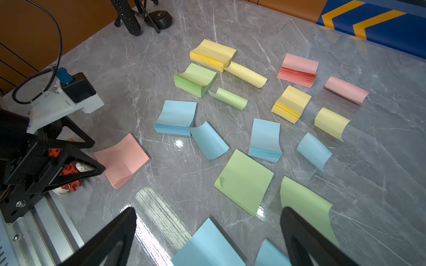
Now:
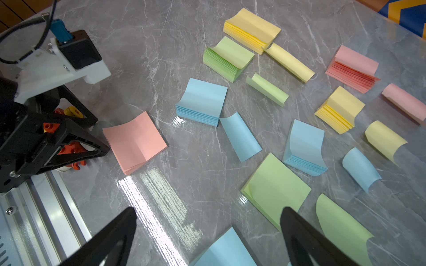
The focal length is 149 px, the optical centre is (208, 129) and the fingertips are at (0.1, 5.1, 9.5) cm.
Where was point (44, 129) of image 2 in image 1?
[49, 153]
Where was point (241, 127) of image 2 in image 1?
[211, 132]
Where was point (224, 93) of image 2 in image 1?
[194, 107]
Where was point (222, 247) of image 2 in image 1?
[201, 237]
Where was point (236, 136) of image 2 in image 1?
[207, 140]
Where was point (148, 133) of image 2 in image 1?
[133, 151]
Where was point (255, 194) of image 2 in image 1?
[226, 186]
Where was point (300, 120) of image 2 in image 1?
[259, 118]
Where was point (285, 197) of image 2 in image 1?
[253, 185]
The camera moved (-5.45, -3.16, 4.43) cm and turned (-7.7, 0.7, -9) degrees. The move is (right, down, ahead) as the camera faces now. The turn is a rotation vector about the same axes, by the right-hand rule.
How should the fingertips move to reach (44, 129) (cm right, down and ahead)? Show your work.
Match in image 1: (49, 153)
Lens distortion: small, but non-square pixels can throw off triangulation
Estimated depth ≈ 16.4 cm
Right of the camera = (x - centre x) * depth / focal length = (44 - 208) * 16.4 / 149 = -18.1 cm
Down from the camera = (y - centre y) * depth / focal length = (129 - 129) * 16.4 / 149 = 0.0 cm
Offset = (right, down, depth) - fingertips = (-18.1, 0.0, 16.4) - (0.1, 5.1, 9.5) = (-18.2, -5.1, 6.9) cm
Would closing now pinch that exact spot? no
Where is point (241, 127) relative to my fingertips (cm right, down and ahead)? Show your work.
Match in image 1: (211, 132)
Lens distortion: small
Corrected for the turn = (211, 132) rotated by (7.7, -0.7, 9) degrees = (210, 112)
Parallax in x = 210 - 241 = -31 px
Pixels from centre = 210 - 208 = 2 px
Depth = (focal length * move right - pixels from centre * move ahead) / parallax = (149 * (-5.45) - 2 * 4.43) / (-31) = (-812.05 - 8.86) / (-31) = -820.91 / (-31) = 26.5 cm
Right of the camera = (x - centre x) * depth / focal length = (241 - 208) * 26.5 / 149 = 5.9 cm
Down from the camera = (y - centre y) * depth / focal length = (127 - 129) * 26.5 / 149 = -0.4 cm
Offset = (right, down, depth) - fingertips = (5.9, -0.4, 26.5) - (0.1, 5.1, 9.5) = (5.8, -5.5, 17.0) cm
Would closing now pinch that exact spot? no
